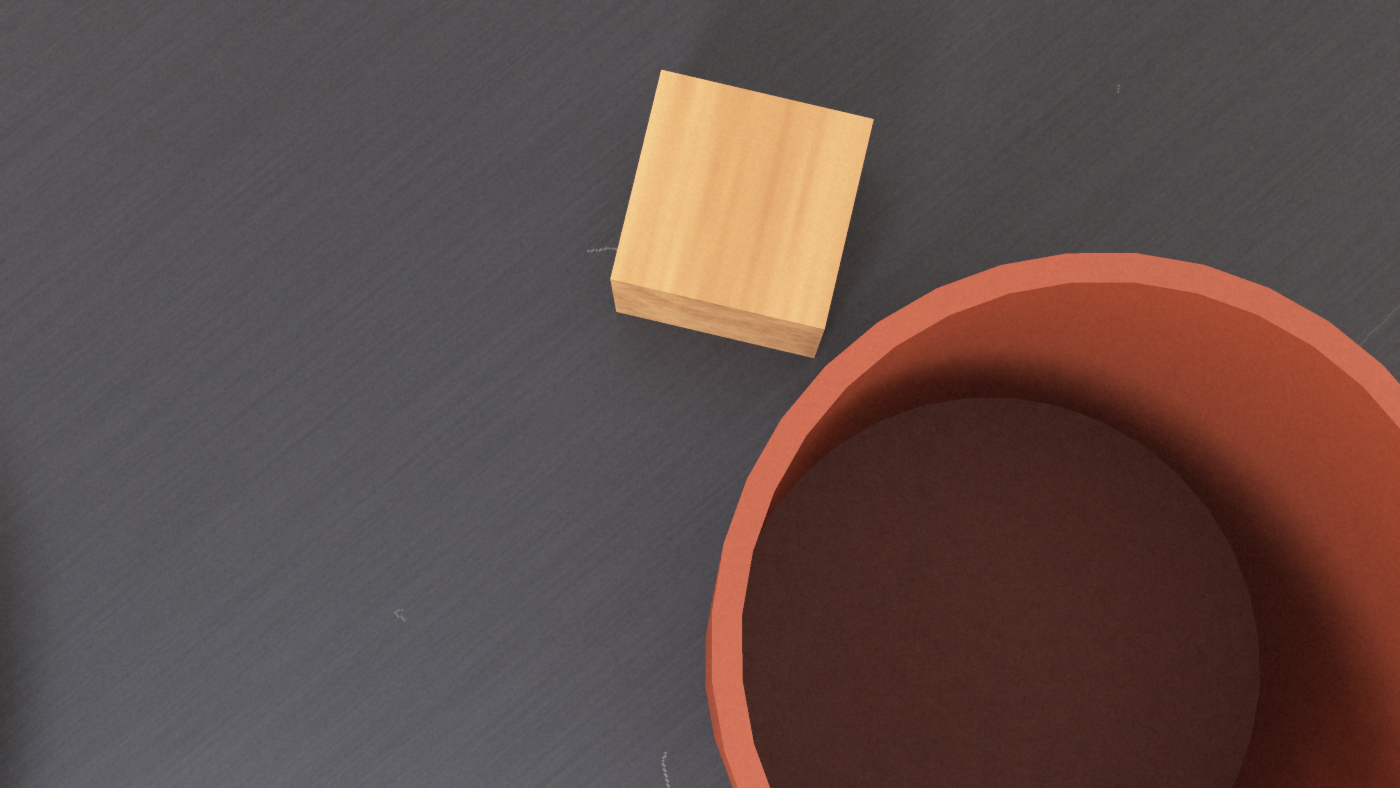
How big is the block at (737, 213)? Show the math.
True size ≈ 2.9 cm
Edges: (632, 188), (845, 239)
Size in pixels = √((845 − 632)² + (239 − 188)²) = 219 px
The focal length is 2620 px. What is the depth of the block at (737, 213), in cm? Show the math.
Depth = focal length × true size ÷ size in pixels = 2620 × 2.9 ÷ 219 = 34.7 cm
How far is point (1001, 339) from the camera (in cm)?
30.1
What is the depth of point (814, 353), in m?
0.36
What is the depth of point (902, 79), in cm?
37.2
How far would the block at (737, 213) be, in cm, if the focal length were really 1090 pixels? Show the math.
Depth = focal length × true size ÷ size in pixels = 1090 × 2.9 ÷ 219 = 14.4 cm
